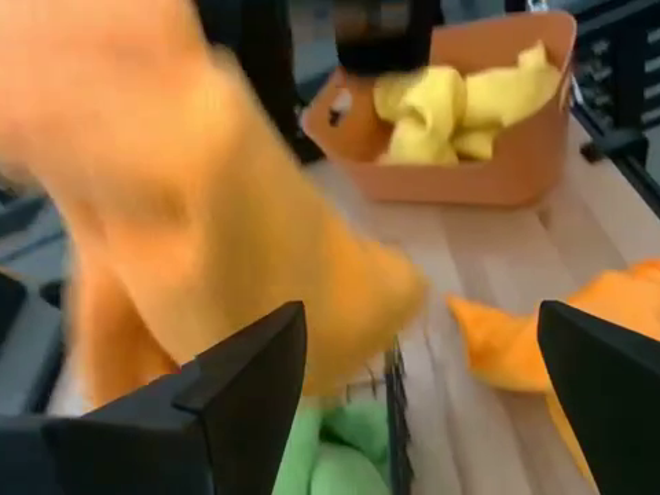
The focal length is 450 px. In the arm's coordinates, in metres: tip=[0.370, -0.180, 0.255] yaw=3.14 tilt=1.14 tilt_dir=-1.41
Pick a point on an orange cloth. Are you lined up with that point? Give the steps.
Orange cloth: pixel (646, 297)
Where the gripper would land if it went straight down: below the image
Gap right in the image ≈ 0.117 m
Gap up in the image ≈ 0.143 m
Image right, in the arm's axes = (cos(yaw), sin(yaw)) = (cos(3.14), sin(3.14)) = (-1.000, 0.002)
Image up, in the arm's axes = (-sin(yaw), cos(yaw)) = (-0.002, -1.000)
Move = gap right × image right + gap up × image up = 0.117 × (-1.000, 0.002) + 0.143 × (-0.002, -1.000) = (-0.117, -0.143) m
Target = tip + move = (0.370, -0.180) + (-0.117, -0.143) = (0.253, -0.323) m
Distance to move = √((-0.117)² + (-0.143)²) = 0.185 m
Lined up (within 0.02 m)? 0.185 ≥ 0.02, so no
